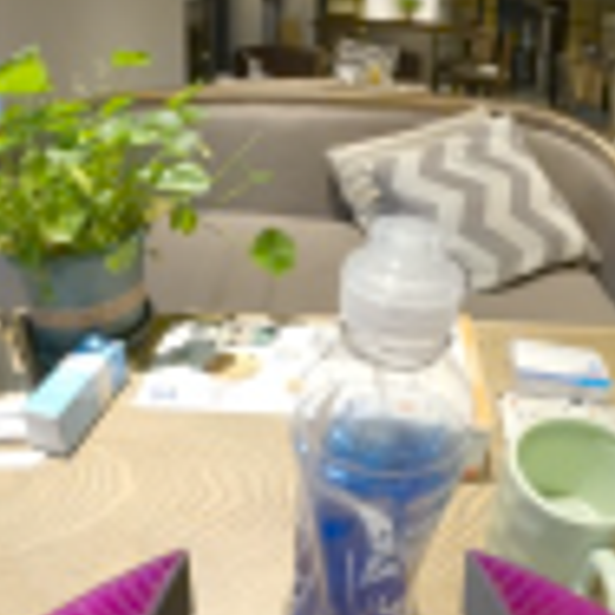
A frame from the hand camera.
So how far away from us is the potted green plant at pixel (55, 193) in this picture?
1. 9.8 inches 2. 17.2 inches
2
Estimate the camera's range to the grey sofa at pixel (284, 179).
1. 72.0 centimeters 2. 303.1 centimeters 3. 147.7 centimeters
3
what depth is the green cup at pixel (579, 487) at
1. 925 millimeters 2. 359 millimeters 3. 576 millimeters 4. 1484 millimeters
2
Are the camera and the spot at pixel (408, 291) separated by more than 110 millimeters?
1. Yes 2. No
1
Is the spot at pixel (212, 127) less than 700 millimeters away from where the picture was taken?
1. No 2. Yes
1
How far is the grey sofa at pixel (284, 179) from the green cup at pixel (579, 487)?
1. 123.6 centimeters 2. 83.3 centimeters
1
